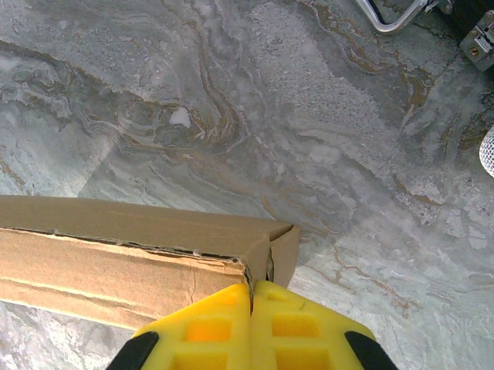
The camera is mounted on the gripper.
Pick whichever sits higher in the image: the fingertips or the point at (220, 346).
The fingertips.

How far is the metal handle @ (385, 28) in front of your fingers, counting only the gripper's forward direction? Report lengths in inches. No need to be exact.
8 in.

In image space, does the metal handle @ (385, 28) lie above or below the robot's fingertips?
Above.

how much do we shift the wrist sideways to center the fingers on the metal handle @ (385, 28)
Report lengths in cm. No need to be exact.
11 cm to the right.

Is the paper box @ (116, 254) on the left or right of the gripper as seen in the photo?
Left.

